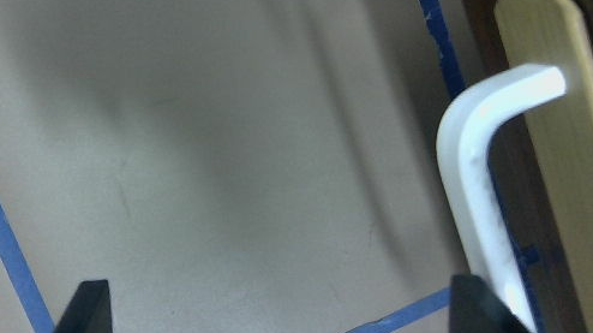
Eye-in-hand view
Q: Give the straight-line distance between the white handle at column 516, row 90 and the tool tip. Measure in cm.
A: 8.8 cm
